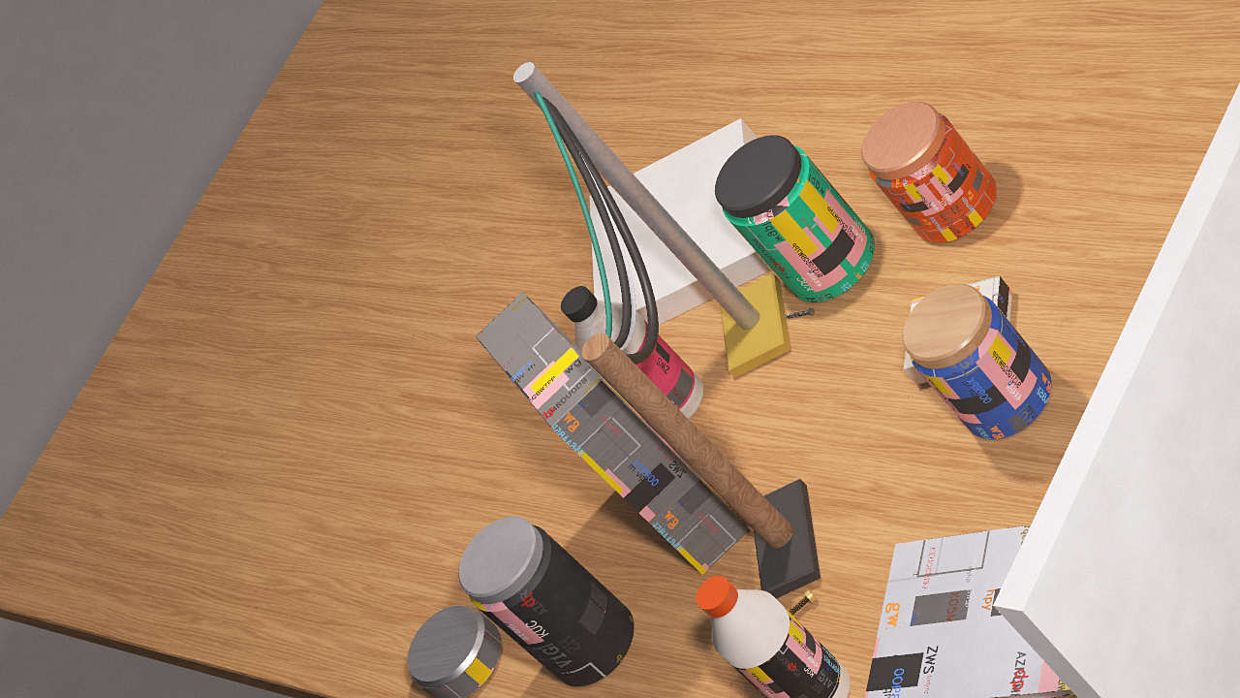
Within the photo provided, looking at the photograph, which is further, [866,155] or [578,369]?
[866,155]

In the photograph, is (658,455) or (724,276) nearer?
(658,455)

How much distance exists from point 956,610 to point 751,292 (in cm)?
46.2

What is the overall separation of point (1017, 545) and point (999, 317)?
0.18 m

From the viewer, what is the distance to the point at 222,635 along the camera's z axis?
9.036ft

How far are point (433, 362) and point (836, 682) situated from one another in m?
0.72

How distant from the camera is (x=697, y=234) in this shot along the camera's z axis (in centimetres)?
265.0

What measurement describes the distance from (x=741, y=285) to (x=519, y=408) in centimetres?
25.1

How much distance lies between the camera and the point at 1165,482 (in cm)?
162.8

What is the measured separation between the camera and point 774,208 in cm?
245.2

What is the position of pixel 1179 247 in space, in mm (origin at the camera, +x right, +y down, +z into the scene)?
(323, -58, 1633)

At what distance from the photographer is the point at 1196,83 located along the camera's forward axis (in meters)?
2.43

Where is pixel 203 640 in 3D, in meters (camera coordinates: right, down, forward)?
(-0.407, 0.284, 2.766)

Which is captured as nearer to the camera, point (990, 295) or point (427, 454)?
point (990, 295)

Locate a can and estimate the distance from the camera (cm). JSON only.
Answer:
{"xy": [454, 652], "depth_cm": 249.3}

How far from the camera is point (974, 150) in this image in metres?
2.54

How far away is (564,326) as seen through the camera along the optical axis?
107.58 inches

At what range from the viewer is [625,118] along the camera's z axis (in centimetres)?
287.3
